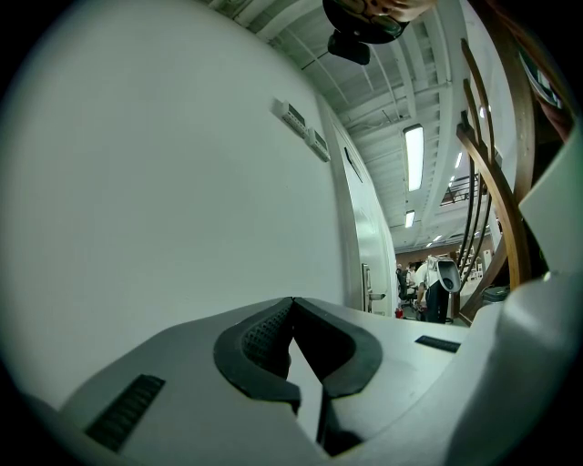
Looking through the camera, pixel column 383, row 130 is about 1101 mm away.
Seen from the camera, pixel column 252, row 286 lies at a depth of 140 mm.
The estimated depth of pixel column 352, row 217 from the camera is 398 mm.
Checking pixel column 395, row 172 against pixel column 373, row 303, the farther from the camera turns out to be pixel column 395, row 172.
Pixel column 378, row 174 and pixel column 352, row 217 sit about 2329 mm from each other.
Between pixel column 378, row 174 and pixel column 410, row 248, the one that comes first in depth is pixel column 378, row 174.
The straight-line distance between pixel column 373, row 303 and pixel column 383, row 130 is 1639 mm.
